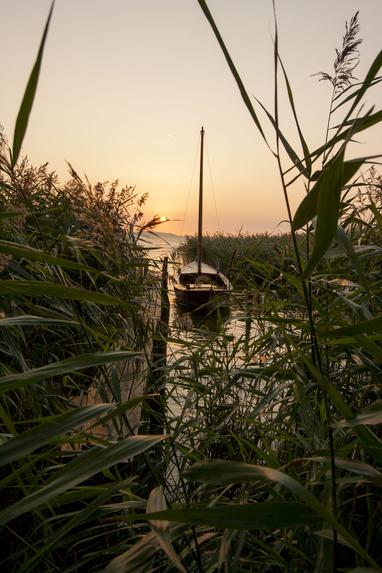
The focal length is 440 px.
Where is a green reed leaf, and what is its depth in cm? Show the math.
Location: (244, 515)
Edges: (146, 517), (319, 517)
Size in pixels = 319 - 146 = 173 px
Actual size ≈ 31.5 cm
Distance = focal length · actual size / size in pixels = 440 · 31.5 / 173 = 80.1 cm
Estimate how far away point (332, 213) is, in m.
0.849
